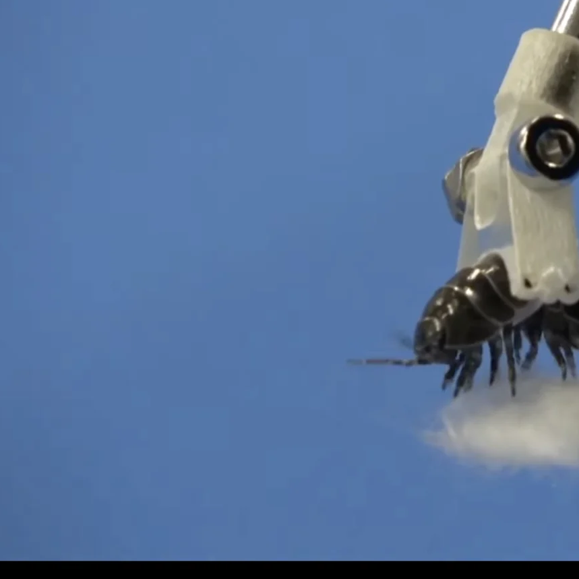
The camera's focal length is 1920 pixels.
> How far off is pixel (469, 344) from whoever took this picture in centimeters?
The camera is 10.4 cm from pixel (469, 344).
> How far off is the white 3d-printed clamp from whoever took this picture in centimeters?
The camera is 10.4 cm from the white 3d-printed clamp.
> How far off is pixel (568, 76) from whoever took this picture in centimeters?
The camera is 10.6 cm from pixel (568, 76).
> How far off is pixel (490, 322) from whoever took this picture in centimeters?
The camera is 10.4 cm from pixel (490, 322).
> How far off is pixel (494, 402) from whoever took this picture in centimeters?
The camera is 10.9 cm from pixel (494, 402).
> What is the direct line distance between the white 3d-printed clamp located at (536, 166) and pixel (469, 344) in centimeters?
1.0 cm or so.
